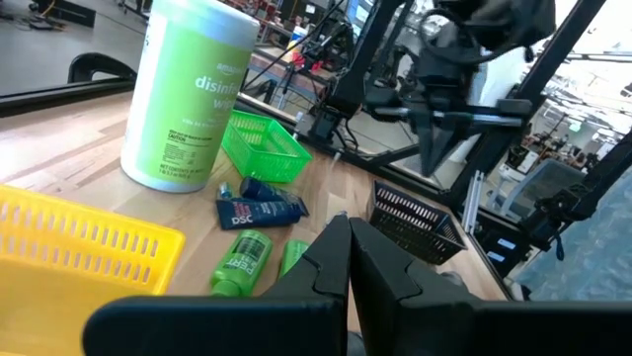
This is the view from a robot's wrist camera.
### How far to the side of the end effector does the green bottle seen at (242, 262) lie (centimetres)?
8.2 cm left

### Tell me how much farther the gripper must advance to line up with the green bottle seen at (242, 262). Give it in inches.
approx. 6.3 in

